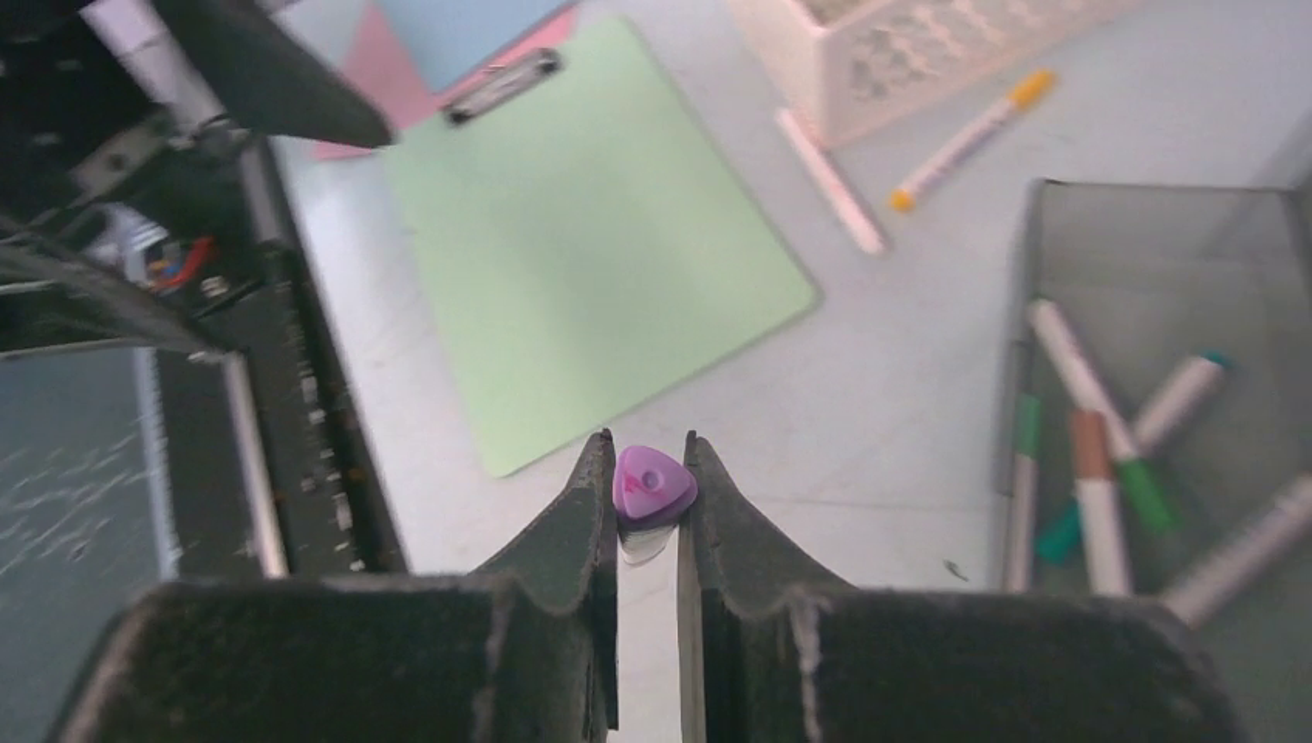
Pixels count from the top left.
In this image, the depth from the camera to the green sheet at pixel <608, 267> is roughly 43 centimetres.
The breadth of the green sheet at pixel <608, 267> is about 22 centimetres.
